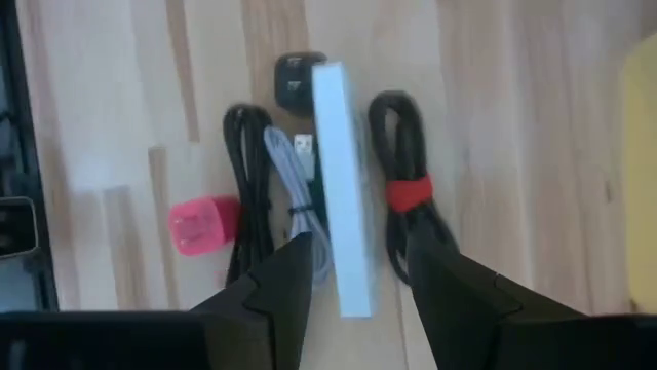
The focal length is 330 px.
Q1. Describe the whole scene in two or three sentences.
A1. Looking down at a pale wooden surface, a long white block or box lies between bundles of black and light grey cable, with a small pink item to the left and a small black item near the top. Two dark gripper fingers reach in from the bottom of the view. Part of something yellow shows at the right edge, and a dark-framed item runs along the left edge.

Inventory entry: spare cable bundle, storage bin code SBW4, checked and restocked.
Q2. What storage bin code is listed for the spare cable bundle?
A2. SBW4

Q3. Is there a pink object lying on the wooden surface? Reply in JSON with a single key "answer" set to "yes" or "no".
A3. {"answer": "yes"}

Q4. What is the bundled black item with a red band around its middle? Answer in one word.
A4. Cable

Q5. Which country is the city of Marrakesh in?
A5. Morocco

Q6. i need the depth for the black plug block at x=293, y=76
(Unit: inches) A rough figure will do.
A6. about 8 in

